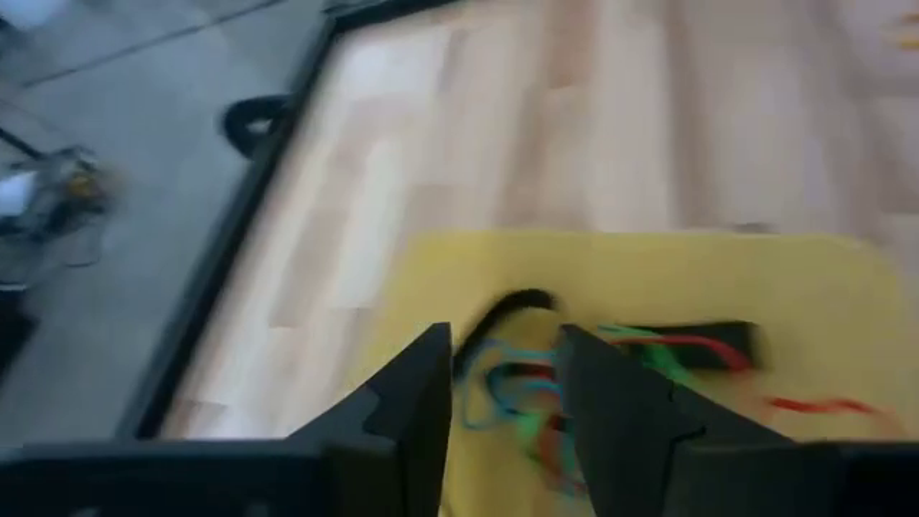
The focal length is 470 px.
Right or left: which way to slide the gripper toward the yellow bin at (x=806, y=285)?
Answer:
Right
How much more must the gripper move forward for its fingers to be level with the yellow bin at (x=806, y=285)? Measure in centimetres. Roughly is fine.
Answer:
6 cm
